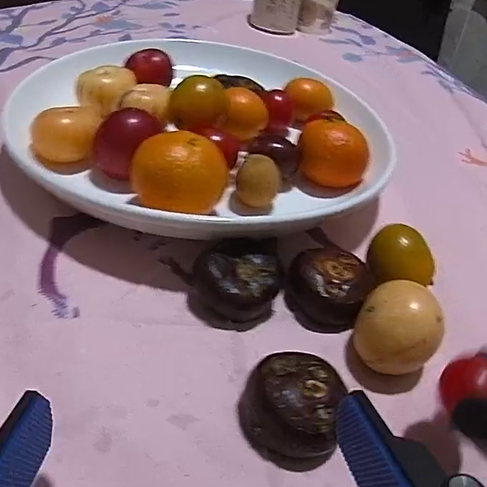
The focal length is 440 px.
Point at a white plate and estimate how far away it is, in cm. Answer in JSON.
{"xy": [50, 85], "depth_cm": 28.9}
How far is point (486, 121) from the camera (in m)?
0.413
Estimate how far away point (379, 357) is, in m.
0.169
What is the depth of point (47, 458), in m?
0.144
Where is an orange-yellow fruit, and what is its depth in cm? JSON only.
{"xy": [177, 169], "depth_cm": 19.5}
